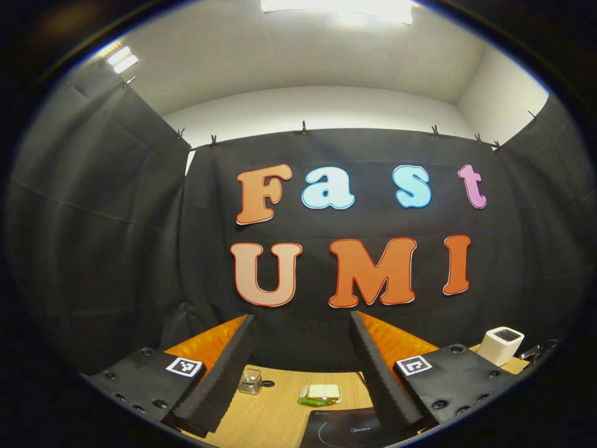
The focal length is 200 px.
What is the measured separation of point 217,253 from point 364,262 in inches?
21.59

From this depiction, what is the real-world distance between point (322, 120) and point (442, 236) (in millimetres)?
1144

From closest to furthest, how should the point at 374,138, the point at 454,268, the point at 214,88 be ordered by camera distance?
the point at 454,268 < the point at 374,138 < the point at 214,88

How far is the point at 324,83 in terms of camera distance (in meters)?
1.301

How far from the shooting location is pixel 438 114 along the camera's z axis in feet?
3.674

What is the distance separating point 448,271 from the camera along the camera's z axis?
52.6 cm

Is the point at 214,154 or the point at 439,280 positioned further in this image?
the point at 214,154

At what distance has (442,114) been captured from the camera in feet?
3.661

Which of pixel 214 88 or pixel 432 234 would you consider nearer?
pixel 432 234

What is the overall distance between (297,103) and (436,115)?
1.199 m

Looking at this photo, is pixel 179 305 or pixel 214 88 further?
pixel 214 88

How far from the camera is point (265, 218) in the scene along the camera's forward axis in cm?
70.4

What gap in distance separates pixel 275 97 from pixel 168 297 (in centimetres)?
174.0

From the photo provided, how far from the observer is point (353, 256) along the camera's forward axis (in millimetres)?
607

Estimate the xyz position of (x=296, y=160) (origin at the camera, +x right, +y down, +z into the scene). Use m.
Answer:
(-0.009, -0.285, 0.745)

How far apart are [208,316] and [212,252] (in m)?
0.312

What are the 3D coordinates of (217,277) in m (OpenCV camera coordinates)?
(-0.317, 0.237, 0.703)

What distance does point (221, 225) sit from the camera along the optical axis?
746mm

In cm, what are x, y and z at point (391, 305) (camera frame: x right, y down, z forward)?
(31.0, 30.9, 55.1)

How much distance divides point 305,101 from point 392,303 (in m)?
1.598

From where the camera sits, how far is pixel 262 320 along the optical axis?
632mm

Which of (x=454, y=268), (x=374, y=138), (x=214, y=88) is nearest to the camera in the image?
(x=454, y=268)

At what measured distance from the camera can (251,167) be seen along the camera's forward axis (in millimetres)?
778
